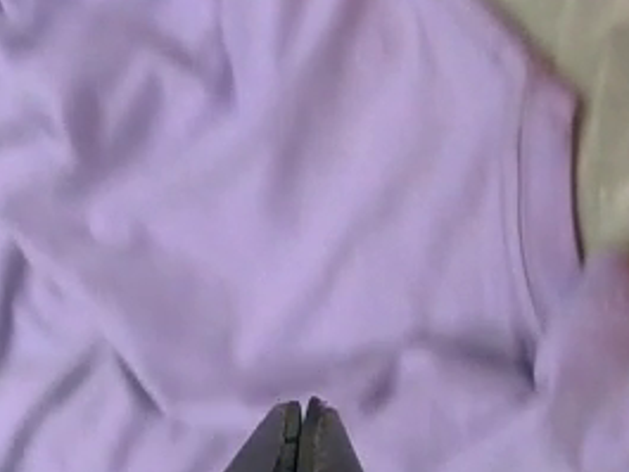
Work out how far point (174, 50) is from the camera's viewpoint. Report lengths in mm. Somewhere near 376 mm.
Tell me the distance from the camera to point (17, 162). Report lengths in mm. 371 mm from the camera.
In this picture, how far from the camera is point (110, 5), in mm? Around 386 mm.
distance from camera to point (623, 368), in mm? Roughly 283 mm.
Depth estimate for point (385, 321), please. Report lengths in mm. Maybe 344 mm.
I'd like to know the distance between point (174, 50) and point (385, 321). Report lengths in mm. That's roughly 136 mm.
how far away is point (252, 145) from the camera in this shot
Report lengths in mm. Somewhere near 363 mm.
